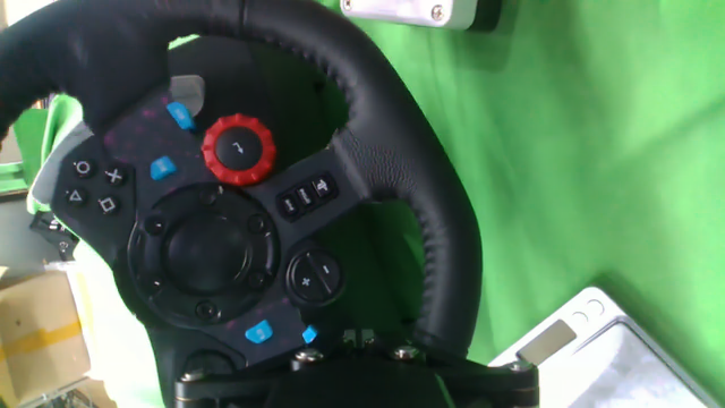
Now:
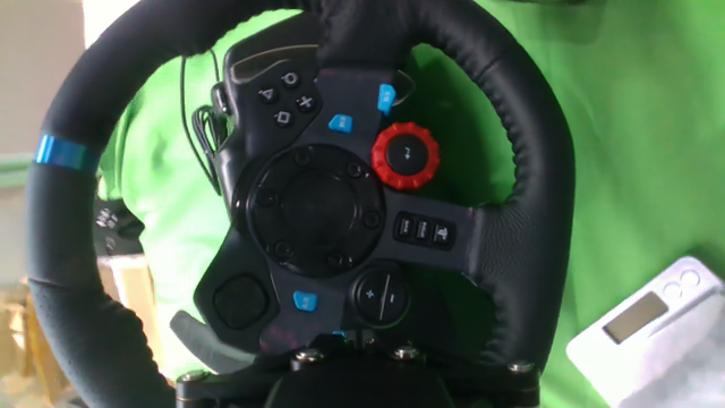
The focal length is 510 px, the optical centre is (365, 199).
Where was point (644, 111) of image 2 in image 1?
[551, 140]
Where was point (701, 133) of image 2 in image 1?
[605, 163]
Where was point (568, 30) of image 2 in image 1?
[479, 55]
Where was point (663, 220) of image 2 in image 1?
[570, 248]
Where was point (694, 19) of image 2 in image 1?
[598, 49]
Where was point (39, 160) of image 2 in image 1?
out of view
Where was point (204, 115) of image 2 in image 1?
hidden
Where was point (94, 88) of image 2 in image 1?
out of view
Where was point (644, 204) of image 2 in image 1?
[552, 232]
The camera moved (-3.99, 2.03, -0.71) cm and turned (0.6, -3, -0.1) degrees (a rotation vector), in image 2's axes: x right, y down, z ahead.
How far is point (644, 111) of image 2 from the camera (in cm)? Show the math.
In image 1: (551, 140)
Lens distortion: small
Corrected for the turn = (551, 140) rotated by (-0.6, 3, 0.1) degrees = (582, 145)
Disparity in x = 582 - 644 = -62 px
Pixels from centre = 582 - 365 = 217 px
Depth = (focal length × move right - pixels from centre × move ahead) / disparity = (510 × (-3.99) - 217 × (-0.71)) / (-62) = (-2034.9 - (-154.07)) / (-62) = -1880.83 / (-62) = 30.3 cm
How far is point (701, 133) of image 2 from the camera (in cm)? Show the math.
In image 1: (605, 163)
Lens distortion: small
Corrected for the turn = (605, 163) rotated by (-0.6, 3, 0.1) degrees = (638, 168)
Disparity in x = 638 - 701 = -63 px
Pixels from centre = 638 - 365 = 273 px
Depth = (focal length × move right - pixels from centre × move ahead) / disparity = (510 × (-3.99) - 273 × (-0.71)) / (-63) = (-2034.9 - (-193.83)) / (-63) = -1841.07 / (-63) = 29.2 cm
